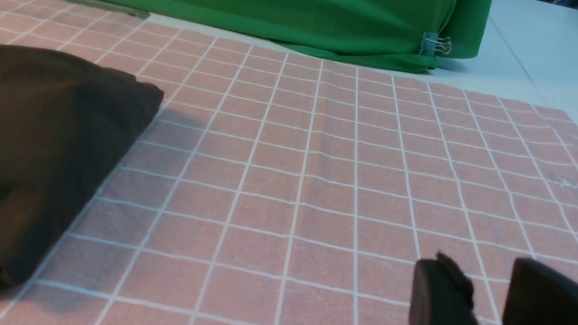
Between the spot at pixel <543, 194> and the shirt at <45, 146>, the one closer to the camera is the shirt at <45, 146>.
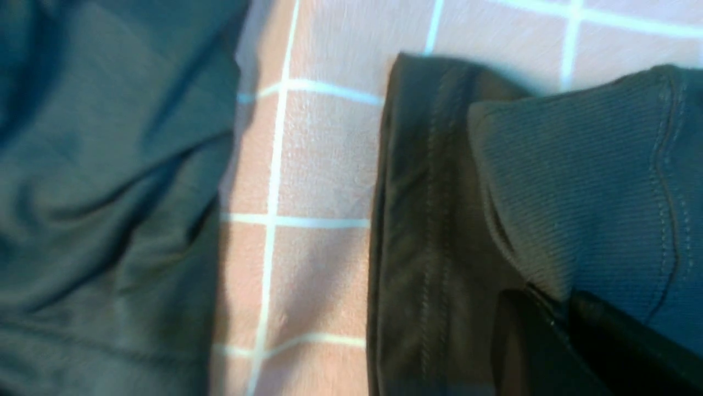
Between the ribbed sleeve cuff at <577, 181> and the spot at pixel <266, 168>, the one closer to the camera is the ribbed sleeve cuff at <577, 181>.
